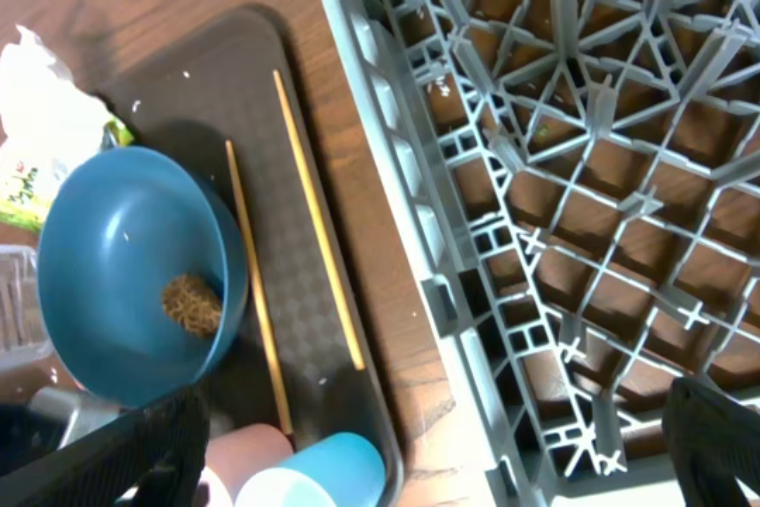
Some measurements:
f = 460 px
Input: how much left or right till im lined up with the dark brown serving tray near (193, 97)
In inches, please. Roughly is fine. Use signs: + is right.
Output: -8
Input: For alignment with the dark brown serving tray near (193, 97), how much vertical motion in the tool frame does the gripper need? In inches, please. Roughly is fine. Positive means down.
Output: -1
